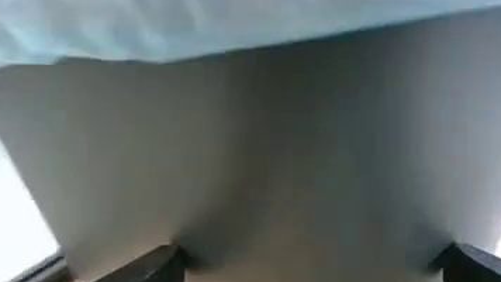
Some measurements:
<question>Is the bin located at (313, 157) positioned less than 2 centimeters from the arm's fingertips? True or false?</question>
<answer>False</answer>
